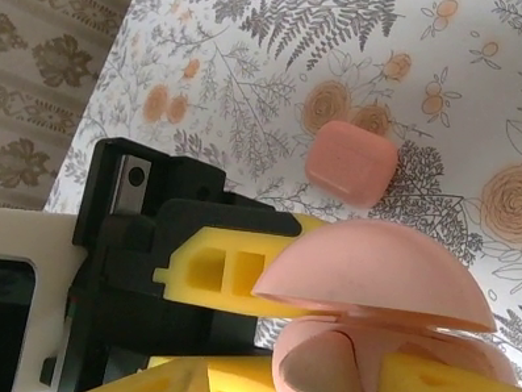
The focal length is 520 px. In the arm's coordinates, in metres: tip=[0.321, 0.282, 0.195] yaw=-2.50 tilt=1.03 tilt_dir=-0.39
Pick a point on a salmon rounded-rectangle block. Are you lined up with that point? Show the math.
Salmon rounded-rectangle block: at (350, 161)
Spot straight below the gripper: (327, 380)
Gap right in the image ≈ -0.086 m, ignoring height (the point only appears right of the landing spot because of the viewpoint)
Gap up in the image ≈ 0.124 m
Image right, in the arm's axes = (cos(yaw), sin(yaw)) = (cos(-2.50), sin(-2.50)) = (-0.801, -0.598)
Image up, in the arm's axes = (-sin(yaw), cos(yaw)) = (0.598, -0.801)
Move = gap right * image right + gap up * image up = -0.086 * (-0.801, -0.598) + 0.124 * (0.598, -0.801) = (0.143, -0.048) m
New position = tip + move = (0.321, 0.282) + (0.143, -0.048) = (0.464, 0.234) m
Distance to move = sqrt(0.143^2 + (-0.048)^2) = 0.151 m
Lined up (within 0.02 m)? 0.151 >= 0.02, so no
